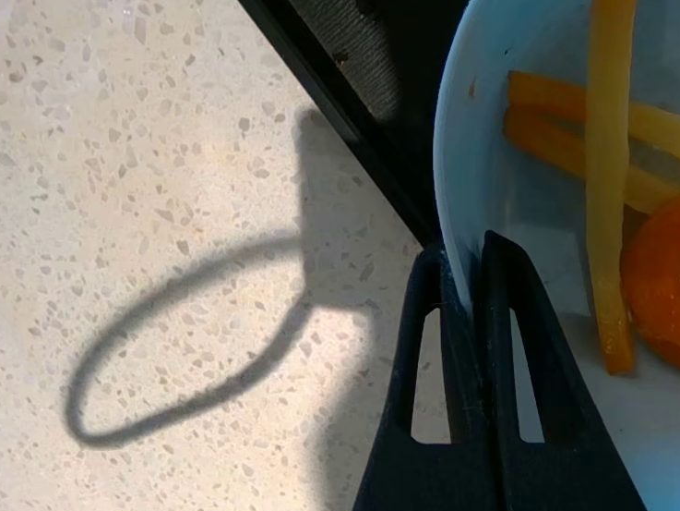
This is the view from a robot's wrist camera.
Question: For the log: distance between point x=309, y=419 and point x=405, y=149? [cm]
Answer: ~10.3 cm

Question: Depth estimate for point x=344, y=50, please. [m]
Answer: It's 0.160 m away.

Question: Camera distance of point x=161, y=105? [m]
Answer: Approximately 0.188 m.

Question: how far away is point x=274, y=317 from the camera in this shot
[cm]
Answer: 20.1 cm or so.

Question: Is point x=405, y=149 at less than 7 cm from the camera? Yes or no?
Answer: No.

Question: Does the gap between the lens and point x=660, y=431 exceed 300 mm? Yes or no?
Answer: No.

